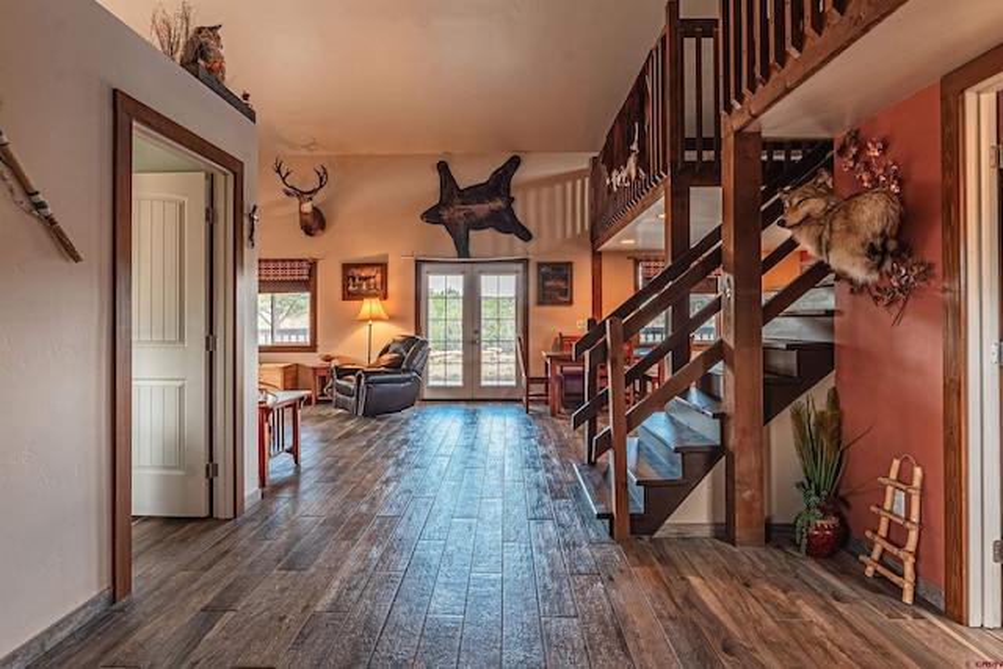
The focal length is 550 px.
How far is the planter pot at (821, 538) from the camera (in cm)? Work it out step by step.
Endpoints: (824, 518), (824, 558)
Real size ≈ 19.8 cm
Size in the image = 558 − 518 = 40 px
Distance = focal length × real size ÷ size in the image = 550 × 19.8 ÷ 40 = 272.2 cm
